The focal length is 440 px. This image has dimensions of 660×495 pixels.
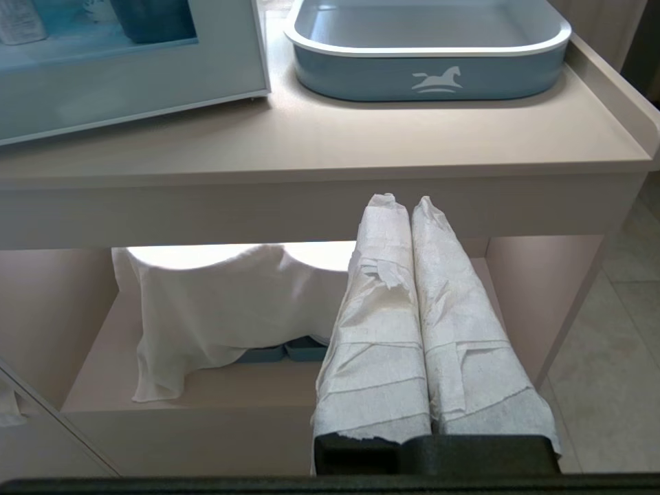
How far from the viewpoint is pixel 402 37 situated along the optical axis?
2.136 feet

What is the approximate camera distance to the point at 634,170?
1.349 feet

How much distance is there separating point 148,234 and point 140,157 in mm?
84

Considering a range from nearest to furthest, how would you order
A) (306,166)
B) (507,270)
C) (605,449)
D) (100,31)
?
(306,166) → (100,31) → (507,270) → (605,449)

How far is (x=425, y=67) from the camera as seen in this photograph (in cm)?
48.2

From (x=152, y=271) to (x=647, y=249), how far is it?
1.491 m

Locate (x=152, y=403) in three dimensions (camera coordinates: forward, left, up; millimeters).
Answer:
(807, 305, -272)

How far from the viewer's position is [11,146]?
1.619ft

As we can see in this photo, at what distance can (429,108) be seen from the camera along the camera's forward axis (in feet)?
1.633

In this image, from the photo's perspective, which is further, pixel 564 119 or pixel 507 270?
pixel 507 270

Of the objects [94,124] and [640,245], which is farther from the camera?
[640,245]

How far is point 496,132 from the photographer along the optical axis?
45.2cm

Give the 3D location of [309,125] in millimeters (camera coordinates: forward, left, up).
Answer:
(484, 21, 130)

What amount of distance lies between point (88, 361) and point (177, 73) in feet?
2.045

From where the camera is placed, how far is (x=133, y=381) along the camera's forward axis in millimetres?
837

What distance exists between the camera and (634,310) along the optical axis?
1.258 meters

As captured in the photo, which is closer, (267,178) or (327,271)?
(267,178)

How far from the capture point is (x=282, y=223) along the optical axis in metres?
0.480

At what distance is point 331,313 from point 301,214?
0.947 ft

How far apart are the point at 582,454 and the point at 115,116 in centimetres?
115.9

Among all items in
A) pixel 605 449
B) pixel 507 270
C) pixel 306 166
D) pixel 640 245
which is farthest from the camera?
pixel 640 245

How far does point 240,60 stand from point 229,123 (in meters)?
0.066

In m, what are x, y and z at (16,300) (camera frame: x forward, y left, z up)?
(0.728, 0.474, -0.082)
